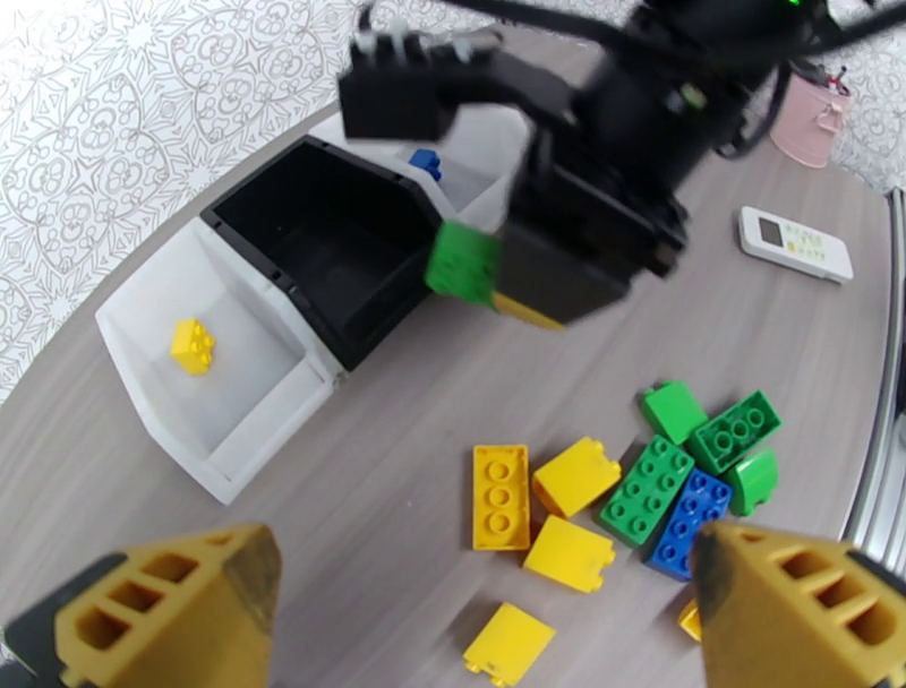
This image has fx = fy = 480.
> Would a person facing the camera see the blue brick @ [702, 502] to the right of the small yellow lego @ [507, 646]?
no
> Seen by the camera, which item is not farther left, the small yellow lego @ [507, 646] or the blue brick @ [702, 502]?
the blue brick
